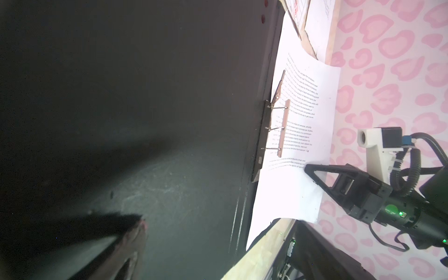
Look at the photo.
Query: Does the end effector need a leftward or rightward shift to align with the sheet near (x=288, y=196)?
Result: right
Query: How far ahead, along the approach direction, is the sheet near (x=288, y=196) from the gripper fingers in cm?
Result: 15.7 cm
